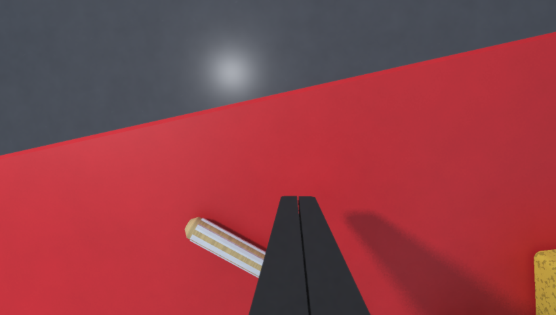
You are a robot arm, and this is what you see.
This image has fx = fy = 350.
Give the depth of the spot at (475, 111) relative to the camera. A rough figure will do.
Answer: About 0.17 metres.
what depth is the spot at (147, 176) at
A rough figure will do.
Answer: About 0.19 metres.
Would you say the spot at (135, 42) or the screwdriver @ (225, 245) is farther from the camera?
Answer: The spot at (135, 42).
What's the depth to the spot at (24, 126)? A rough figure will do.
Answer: About 1.12 metres.
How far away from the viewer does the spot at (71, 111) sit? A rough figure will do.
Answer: About 1.10 metres.
